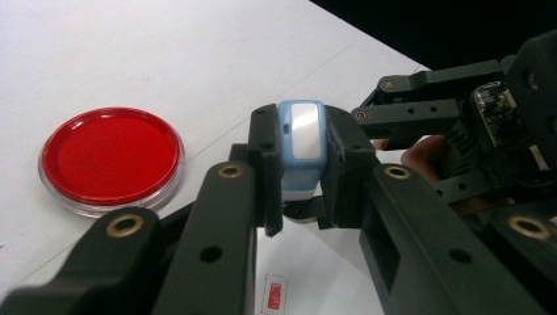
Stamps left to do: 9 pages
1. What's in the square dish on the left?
The dish is round, with red inside.
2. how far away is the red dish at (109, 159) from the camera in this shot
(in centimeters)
17.3 cm
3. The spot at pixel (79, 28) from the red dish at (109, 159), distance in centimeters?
16.7 cm
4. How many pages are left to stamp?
9 pages
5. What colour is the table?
The table is white.
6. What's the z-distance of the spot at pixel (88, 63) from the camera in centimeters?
23.6 cm
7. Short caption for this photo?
Robot gripper holding a small object
